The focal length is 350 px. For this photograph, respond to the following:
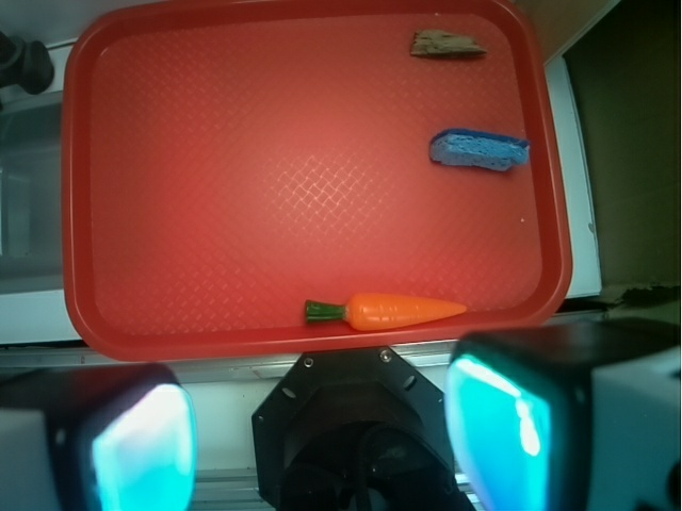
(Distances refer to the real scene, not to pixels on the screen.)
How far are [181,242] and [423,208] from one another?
20.9cm

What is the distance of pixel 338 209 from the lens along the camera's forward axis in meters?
0.300

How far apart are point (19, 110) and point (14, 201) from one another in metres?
0.096

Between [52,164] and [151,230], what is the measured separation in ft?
0.456

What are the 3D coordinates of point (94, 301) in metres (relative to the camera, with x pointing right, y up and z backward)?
(-0.198, -0.036, -0.294)

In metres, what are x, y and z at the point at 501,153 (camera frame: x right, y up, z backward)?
(0.150, 0.090, -0.291)

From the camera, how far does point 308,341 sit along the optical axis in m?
0.277

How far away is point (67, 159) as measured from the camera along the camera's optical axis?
29.0 centimetres

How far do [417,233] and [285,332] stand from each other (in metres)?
0.139

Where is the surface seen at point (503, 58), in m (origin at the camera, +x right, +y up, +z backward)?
(0.167, 0.189, -0.312)

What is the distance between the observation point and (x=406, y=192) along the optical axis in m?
0.302

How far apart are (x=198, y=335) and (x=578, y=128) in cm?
40.6

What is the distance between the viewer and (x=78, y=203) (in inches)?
11.47

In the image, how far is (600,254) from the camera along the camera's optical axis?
0.325 m

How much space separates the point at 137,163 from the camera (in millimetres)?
302

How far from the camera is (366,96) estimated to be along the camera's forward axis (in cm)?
30.6

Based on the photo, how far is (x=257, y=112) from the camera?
304 mm

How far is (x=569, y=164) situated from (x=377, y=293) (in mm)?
231
